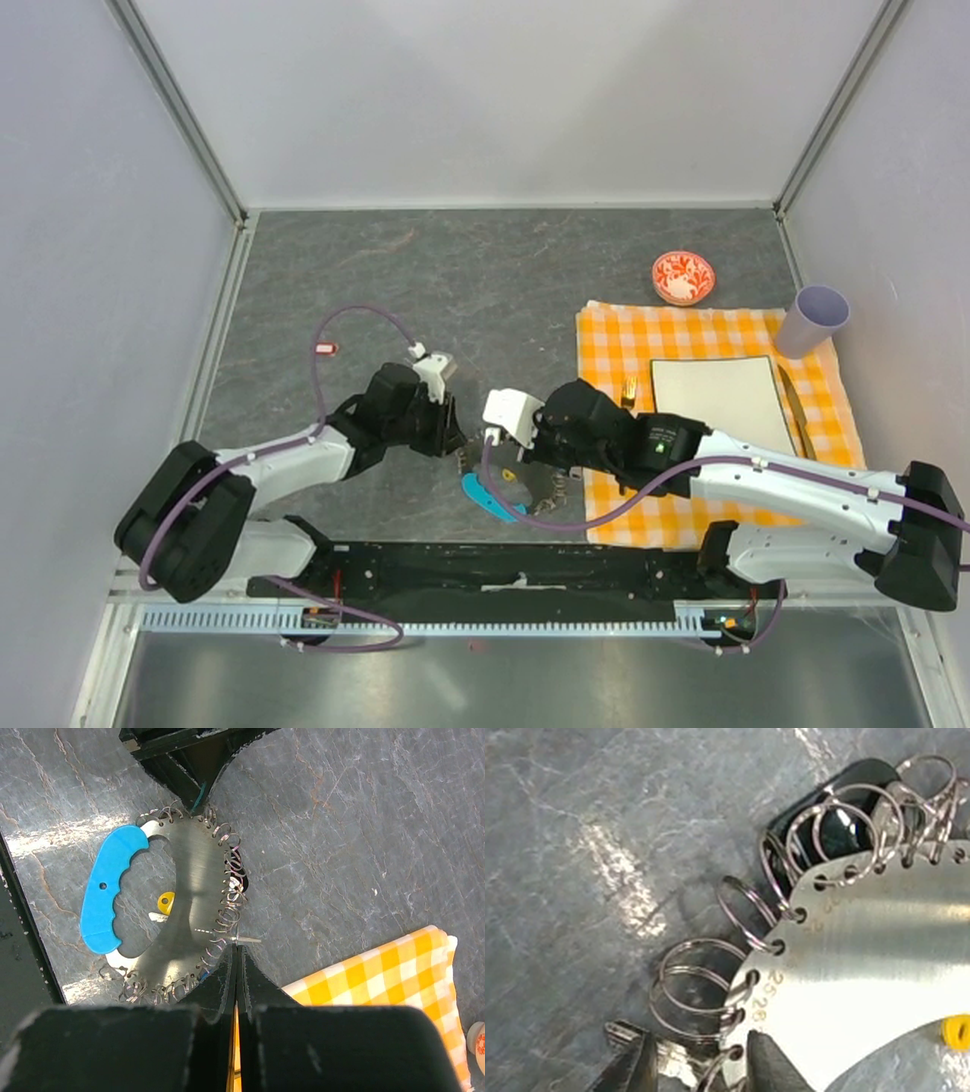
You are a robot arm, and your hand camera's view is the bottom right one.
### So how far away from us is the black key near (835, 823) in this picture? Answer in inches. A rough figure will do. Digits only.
7

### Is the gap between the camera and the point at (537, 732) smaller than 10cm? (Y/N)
N.

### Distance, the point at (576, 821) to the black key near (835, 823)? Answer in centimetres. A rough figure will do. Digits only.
7

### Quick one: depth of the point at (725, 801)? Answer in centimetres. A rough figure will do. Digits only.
17

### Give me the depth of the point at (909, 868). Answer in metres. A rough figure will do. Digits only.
0.18

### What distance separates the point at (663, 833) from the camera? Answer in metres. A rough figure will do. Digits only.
0.16

